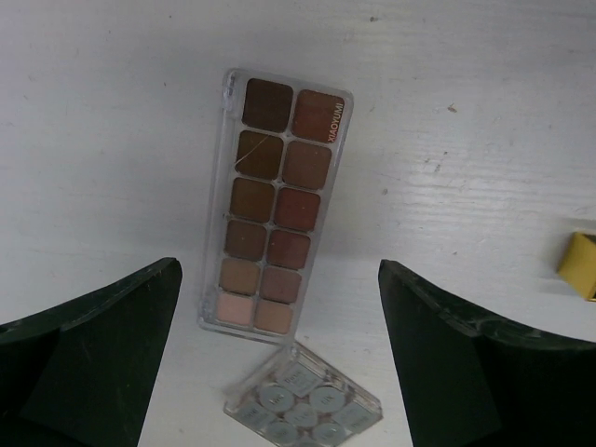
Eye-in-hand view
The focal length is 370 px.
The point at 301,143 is 0.000 meters above the table.
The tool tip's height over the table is 0.032 meters.
